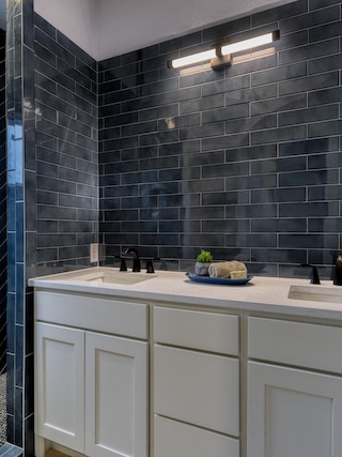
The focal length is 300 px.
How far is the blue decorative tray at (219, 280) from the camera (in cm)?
149.2
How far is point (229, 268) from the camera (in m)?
1.52
